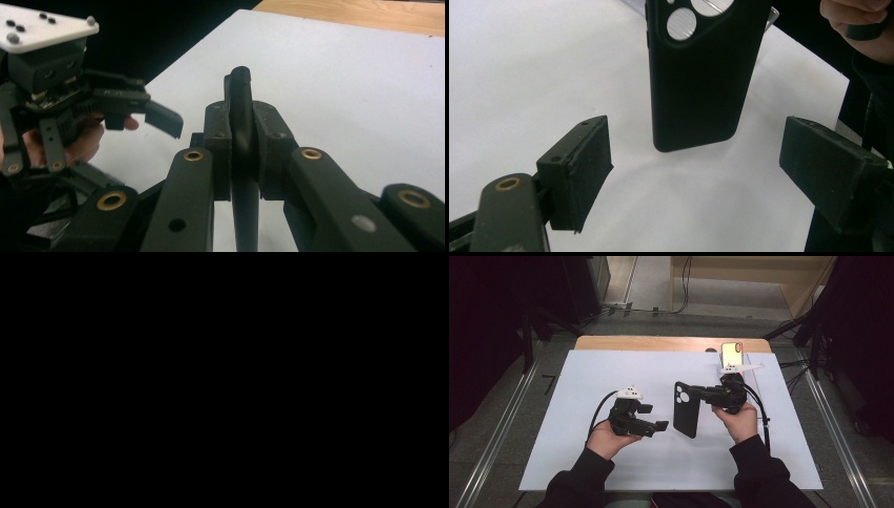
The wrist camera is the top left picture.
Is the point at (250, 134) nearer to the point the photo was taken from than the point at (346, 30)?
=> Yes
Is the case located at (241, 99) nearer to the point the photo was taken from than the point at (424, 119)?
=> Yes
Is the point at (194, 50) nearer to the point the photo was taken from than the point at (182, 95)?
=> No
